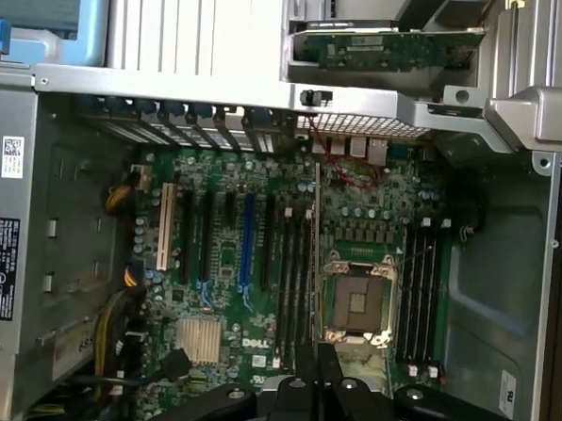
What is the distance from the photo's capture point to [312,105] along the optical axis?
22.7 centimetres

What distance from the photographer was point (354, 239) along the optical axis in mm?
376

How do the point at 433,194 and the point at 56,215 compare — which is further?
the point at 433,194

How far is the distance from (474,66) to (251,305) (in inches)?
13.59

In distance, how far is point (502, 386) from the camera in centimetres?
27.3

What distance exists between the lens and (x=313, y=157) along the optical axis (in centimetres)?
37.7

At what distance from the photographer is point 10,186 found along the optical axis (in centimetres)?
23.1

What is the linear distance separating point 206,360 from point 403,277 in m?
0.215

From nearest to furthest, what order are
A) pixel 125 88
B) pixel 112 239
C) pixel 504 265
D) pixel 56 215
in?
pixel 125 88, pixel 56 215, pixel 504 265, pixel 112 239

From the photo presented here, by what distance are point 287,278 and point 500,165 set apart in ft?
0.702

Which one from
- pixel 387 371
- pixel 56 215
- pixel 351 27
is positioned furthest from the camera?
pixel 387 371

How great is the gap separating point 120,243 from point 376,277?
0.842 feet

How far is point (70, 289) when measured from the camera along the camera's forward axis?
0.928ft

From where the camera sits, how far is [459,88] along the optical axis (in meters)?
0.241

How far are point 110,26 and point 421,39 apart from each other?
31.7cm

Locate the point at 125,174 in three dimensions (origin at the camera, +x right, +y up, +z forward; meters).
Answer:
(-0.152, 0.035, 0.364)

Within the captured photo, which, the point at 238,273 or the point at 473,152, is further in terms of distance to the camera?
the point at 238,273

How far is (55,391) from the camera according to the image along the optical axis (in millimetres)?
322

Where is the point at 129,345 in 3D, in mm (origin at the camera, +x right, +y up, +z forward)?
(-149, -133, 362)

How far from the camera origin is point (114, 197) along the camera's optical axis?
0.310m

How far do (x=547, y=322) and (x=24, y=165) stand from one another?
339 mm

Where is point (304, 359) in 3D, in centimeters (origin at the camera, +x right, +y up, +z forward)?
(0.8, -5.3, 13.0)
